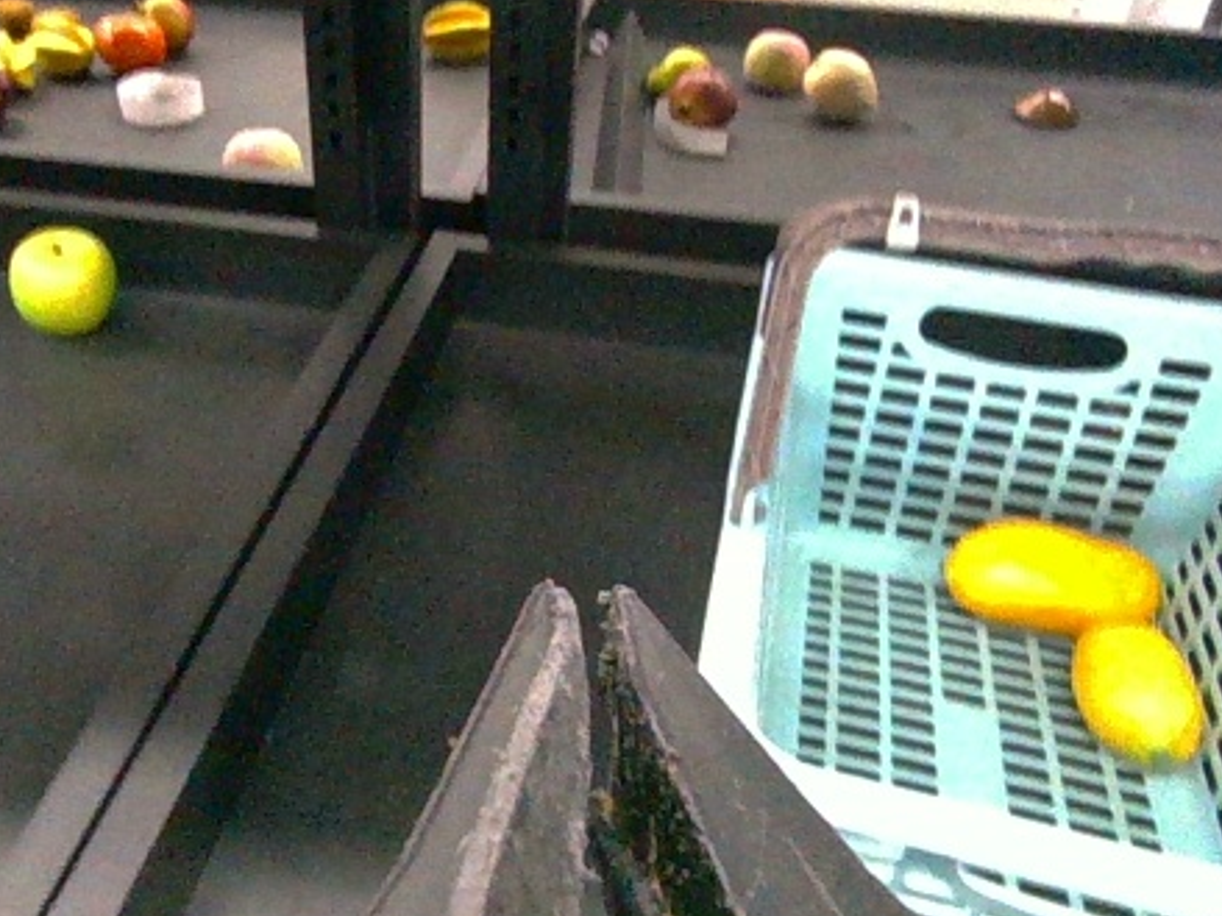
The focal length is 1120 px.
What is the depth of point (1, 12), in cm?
155.1
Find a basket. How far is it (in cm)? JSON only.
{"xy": [844, 538], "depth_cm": 69.8}
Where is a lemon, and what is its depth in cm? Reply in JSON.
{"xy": [1134, 689], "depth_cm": 55.8}
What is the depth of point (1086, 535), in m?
0.644
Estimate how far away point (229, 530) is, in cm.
64.1
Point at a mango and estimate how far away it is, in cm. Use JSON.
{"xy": [1053, 572], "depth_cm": 62.1}
